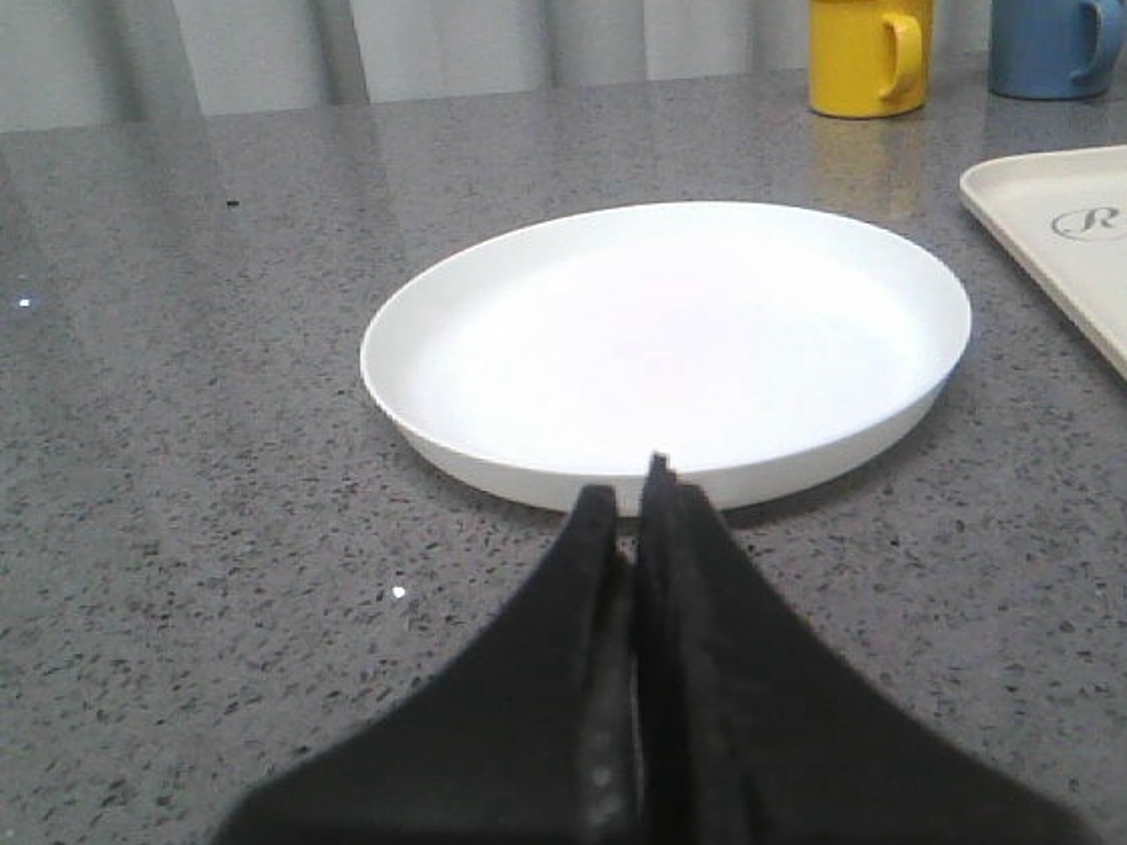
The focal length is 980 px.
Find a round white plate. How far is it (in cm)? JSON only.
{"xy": [665, 345], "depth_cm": 32.6}
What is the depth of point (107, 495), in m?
0.275
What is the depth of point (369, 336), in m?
0.300
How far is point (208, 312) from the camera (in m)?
0.388
